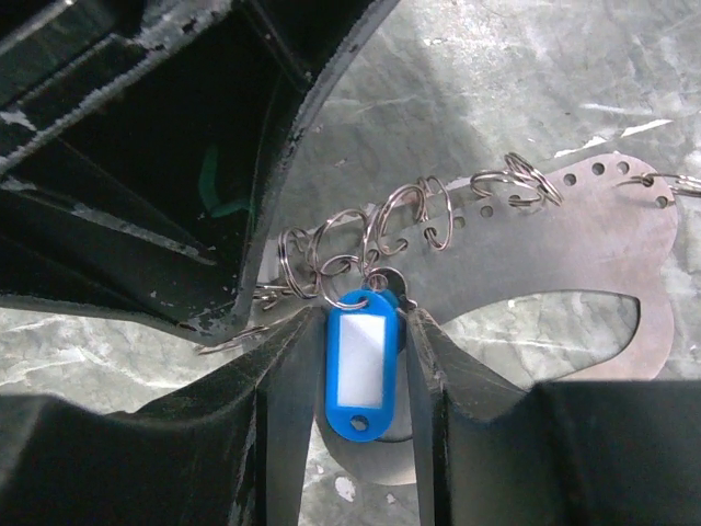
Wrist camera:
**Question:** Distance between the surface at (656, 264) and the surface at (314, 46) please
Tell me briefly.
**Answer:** Around 14.0 centimeters, point to point.

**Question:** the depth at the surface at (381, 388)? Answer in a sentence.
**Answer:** The depth is 14.9 centimeters.

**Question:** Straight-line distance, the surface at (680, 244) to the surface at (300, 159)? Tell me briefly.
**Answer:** Close to 13.1 centimeters.

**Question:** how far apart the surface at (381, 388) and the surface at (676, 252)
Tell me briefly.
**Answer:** About 10.9 centimeters apart.

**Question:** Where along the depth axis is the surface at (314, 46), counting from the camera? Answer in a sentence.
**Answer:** I'd say 7.0 centimeters.

